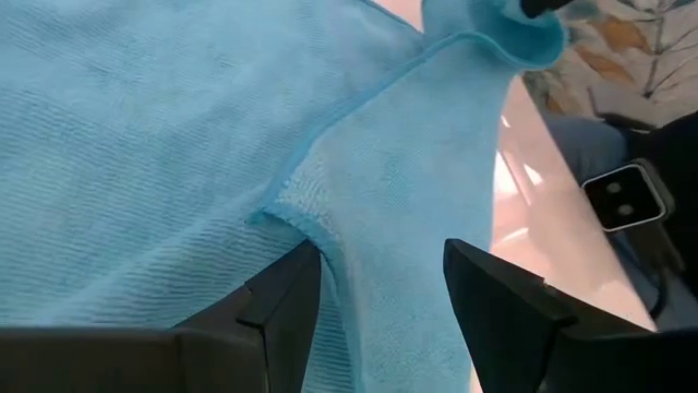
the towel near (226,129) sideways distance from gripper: 69 mm to the left
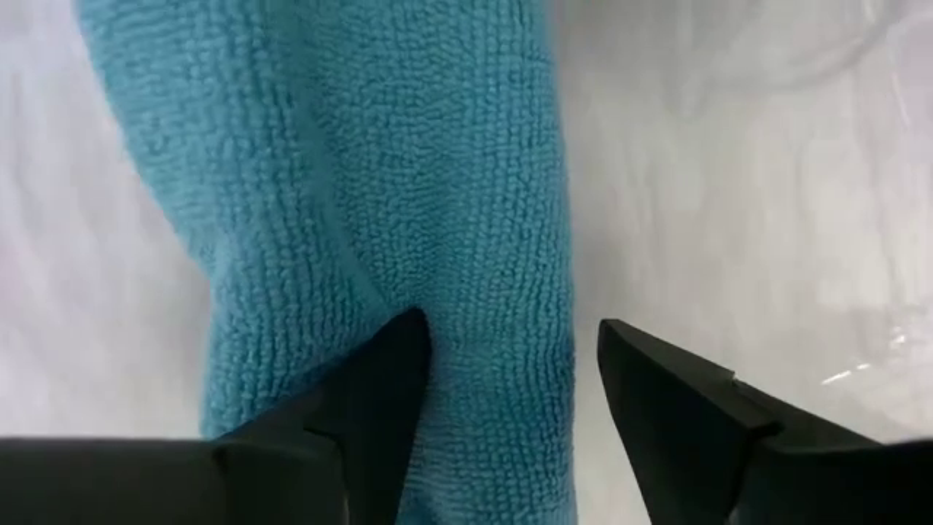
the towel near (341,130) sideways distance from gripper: 38 mm to the left
